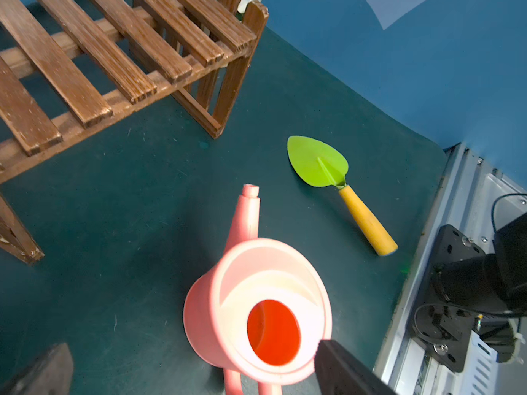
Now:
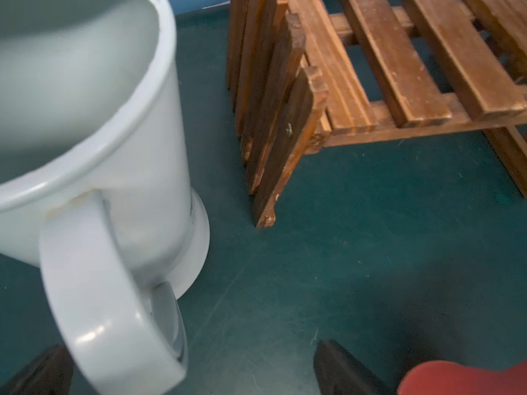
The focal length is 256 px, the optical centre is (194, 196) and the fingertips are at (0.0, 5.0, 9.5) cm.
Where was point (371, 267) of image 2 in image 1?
[139, 240]
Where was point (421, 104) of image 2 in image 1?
[34, 133]
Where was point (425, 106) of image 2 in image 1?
[38, 134]
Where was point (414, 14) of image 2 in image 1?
[24, 54]
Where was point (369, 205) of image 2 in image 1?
[122, 192]
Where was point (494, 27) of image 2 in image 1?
[86, 51]
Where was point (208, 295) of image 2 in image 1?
[4, 358]
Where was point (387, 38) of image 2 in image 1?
out of view
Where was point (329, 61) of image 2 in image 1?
out of view
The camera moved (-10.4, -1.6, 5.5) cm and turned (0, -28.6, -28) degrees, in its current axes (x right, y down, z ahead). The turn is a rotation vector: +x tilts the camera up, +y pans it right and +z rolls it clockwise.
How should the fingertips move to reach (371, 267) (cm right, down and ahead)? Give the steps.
Match in image 1: (139, 240)
Lens distortion: small
With the camera's turn undone = (139, 240) rotated by (0, 28.6, 28) degrees = (250, 240)
Shift in x = 250 - 371 = -121 px
Pixels from centre = 250 - 194 = 56 px
Depth = (focal length * move right - pixels from centre * move ahead) / shift = (256 * (-10.4) - 56 * 5.5) / (-121) = (-2662.4 - 308) / (-121) = -2970.4 / (-121) = 24.5 cm
Right of the camera: about 17.0 cm
Down from the camera: about 6.4 cm
Offset = (right, down, depth) - fingertips = (17.0, 6.4, 24.5) - (0.0, 5.0, 9.5) = (17.0, 1.4, 15.0) cm
Between the fingers? no
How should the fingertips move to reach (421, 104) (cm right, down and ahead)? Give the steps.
Match in image 1: (34, 133)
Lens distortion: small
With the camera's turn undone = (34, 133) rotated by (0, 28.6, 28) degrees = (215, 110)
Shift in x = 215 - 421 = -206 px
Pixels from centre = 215 - 194 = 21 px
Depth = (focal length * move right - pixels from centre * move ahead) / shift = (256 * (-10.4) - 21 * 5.5) / (-206) = (-2662.4 - 115.5) / (-206) = -2777.9 / (-206) = 13.5 cm
Right of the camera: about 12.0 cm
Down from the camera: about -4.6 cm
Offset = (right, down, depth) - fingertips = (12.0, -4.6, 13.5) - (0.0, 5.0, 9.5) = (12.0, -9.6, 4.0) cm
Between the fingers? no
